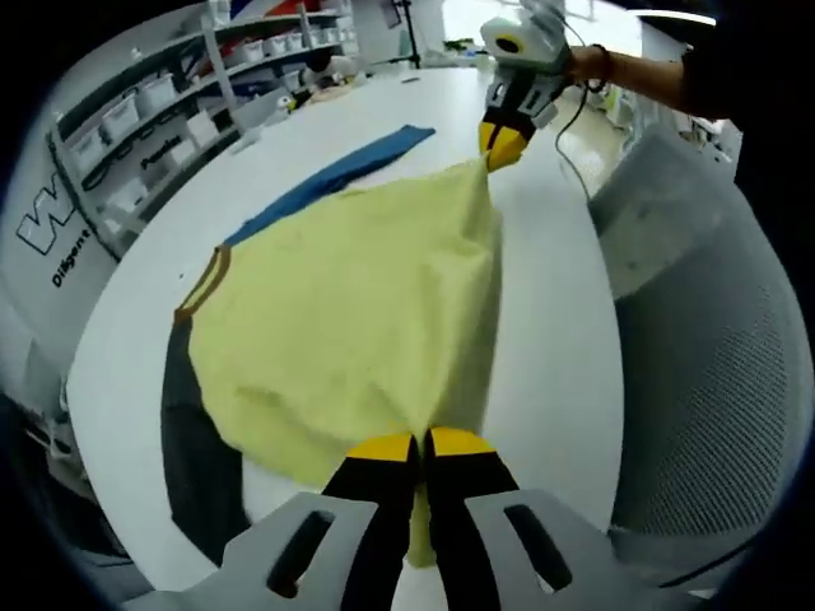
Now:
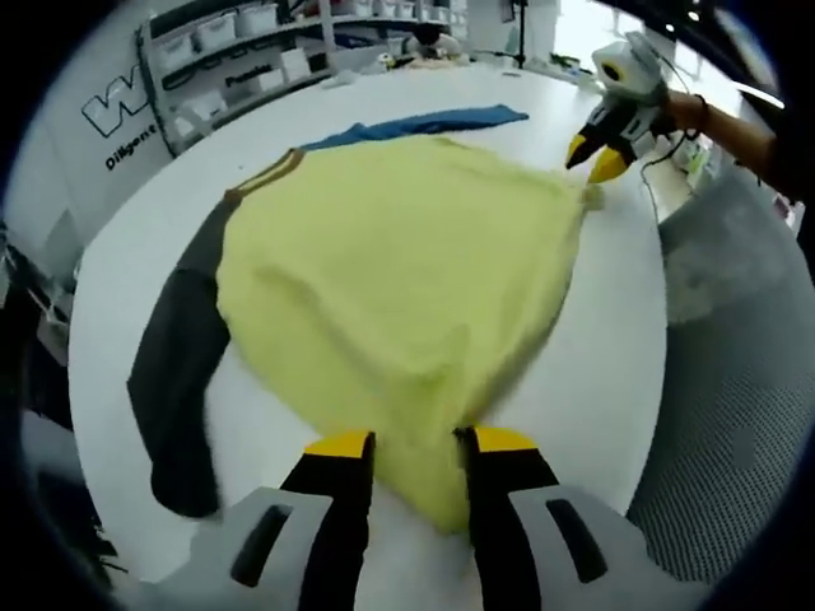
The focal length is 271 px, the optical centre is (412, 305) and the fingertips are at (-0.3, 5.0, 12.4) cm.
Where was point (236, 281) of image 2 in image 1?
[219, 401]
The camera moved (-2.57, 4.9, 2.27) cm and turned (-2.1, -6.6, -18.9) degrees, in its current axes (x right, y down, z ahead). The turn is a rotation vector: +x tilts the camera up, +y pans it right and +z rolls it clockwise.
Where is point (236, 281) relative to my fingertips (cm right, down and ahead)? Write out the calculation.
In image 1: (219, 401)
Lens distortion: too large to triangulate
Estimated depth ≈ 18.4 cm
Right of the camera ≈ -14.2 cm
Down from the camera ≈ -1.9 cm
From the fingertips = (right, down, depth) − fingertips = (-14.2, -1.9, 18.4) − (-0.3, 5.0, 12.4) = (-13.9, -6.9, 6.0) cm
If I closed now, would that point be between the fingertips? no
